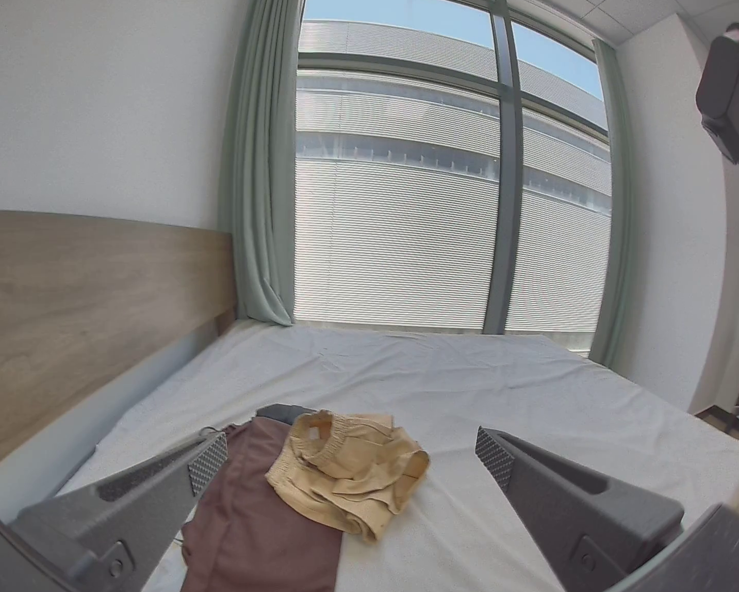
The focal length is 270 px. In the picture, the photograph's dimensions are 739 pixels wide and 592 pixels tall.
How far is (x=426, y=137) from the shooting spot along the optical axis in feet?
4.916

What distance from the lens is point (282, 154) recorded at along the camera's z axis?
1217mm

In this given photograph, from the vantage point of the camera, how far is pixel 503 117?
5.035 ft

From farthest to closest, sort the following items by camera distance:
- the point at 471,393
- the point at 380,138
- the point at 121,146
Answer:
the point at 380,138
the point at 471,393
the point at 121,146

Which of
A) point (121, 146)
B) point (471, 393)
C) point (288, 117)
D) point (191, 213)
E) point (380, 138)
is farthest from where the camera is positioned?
point (380, 138)

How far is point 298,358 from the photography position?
3.239 feet

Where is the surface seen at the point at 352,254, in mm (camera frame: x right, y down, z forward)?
(-96, -238, 1520)

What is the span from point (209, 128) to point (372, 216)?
975mm

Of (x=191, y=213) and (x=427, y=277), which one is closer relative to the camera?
(x=191, y=213)

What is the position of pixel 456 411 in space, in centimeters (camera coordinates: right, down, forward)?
(26.1, 33.7, 73.4)

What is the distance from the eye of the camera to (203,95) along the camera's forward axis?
2.860 feet

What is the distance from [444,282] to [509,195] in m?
0.700

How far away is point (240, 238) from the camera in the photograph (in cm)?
123.0

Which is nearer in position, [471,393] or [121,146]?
[121,146]

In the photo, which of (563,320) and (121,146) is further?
(563,320)

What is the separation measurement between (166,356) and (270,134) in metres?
1.150

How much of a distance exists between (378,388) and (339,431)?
0.421 m

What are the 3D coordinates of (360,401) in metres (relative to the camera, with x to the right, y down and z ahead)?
(-0.023, 0.308, 0.746)

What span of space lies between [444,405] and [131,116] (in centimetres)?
125.2

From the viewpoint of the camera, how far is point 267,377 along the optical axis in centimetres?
80.1

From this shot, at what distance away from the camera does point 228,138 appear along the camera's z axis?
3.846ft

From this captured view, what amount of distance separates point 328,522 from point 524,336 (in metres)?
1.706

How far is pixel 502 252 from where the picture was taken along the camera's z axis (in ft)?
5.340
